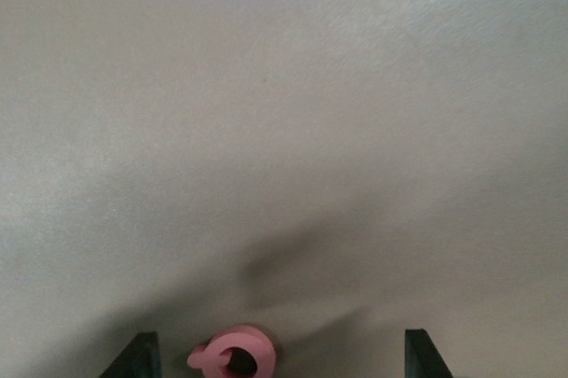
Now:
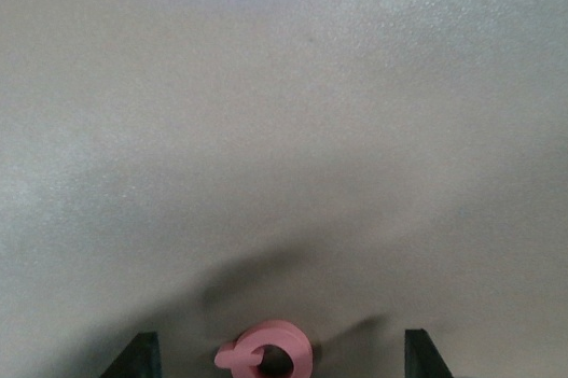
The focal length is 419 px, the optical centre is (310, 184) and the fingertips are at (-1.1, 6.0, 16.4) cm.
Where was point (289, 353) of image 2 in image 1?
[253, 355]
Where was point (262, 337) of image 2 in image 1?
[229, 340]
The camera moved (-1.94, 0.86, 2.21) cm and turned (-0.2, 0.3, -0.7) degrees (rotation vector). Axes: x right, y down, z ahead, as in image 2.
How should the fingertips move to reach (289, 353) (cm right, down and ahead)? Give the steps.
Match in image 1: (253, 355)
Lens distortion: small
With the camera's turn undone = (253, 355) rotated by (0.2, -0.3, 0.7) degrees = (249, 353)
Disparity in x = 249 - 289 = -40 px
Pixels from centre = 249 - 310 = -61 px
Depth = (focal length * move right - pixels from centre * move ahead) / disparity = (419 * (-1.94) - (-61) * 2.21) / (-40) = (-812.86 - (-134.81)) / (-40) = -678.05 / (-40) = 17.0 cm
Right of the camera = (x - centre x) * depth / focal length = (289 - 310) * 17.0 / 419 = -0.9 cm
Down from the camera = (y - centre y) * depth / focal length = (353 - 184) * 17.0 / 419 = 6.9 cm
From the fingertips = (right, down, depth) - fingertips = (-0.9, 6.9, 17.0) - (-1.1, 6.0, 16.4) = (0.2, 0.9, 0.6) cm
Between the fingers? yes
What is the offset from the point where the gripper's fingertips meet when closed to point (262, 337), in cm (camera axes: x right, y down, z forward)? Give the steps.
Match in image 1: (229, 340)
Lens distortion: small
With the camera's turn undone = (229, 340) rotated by (0.2, -0.3, 0.7) degrees = (225, 337)
Disparity in x = 225 - 262 = -37 px
Pixels from centre = 225 - 310 = -85 px
Depth = (focal length * move right - pixels from centre * move ahead) / disparity = (419 * (-1.94) - (-85) * 2.21) / (-37) = (-812.86 - (-187.85)) / (-37) = -625.01 / (-37) = 16.9 cm
Right of the camera = (x - centre x) * depth / focal length = (262 - 310) * 16.9 / 419 = -1.9 cm
Down from the camera = (y - centre y) * depth / focal length = (337 - 184) * 16.9 / 419 = 6.2 cm
From the fingertips = (right, down, depth) - fingertips = (-1.9, 6.2, 16.9) - (-1.1, 6.0, 16.4) = (-0.8, 0.2, 0.5) cm
Between the fingers? yes
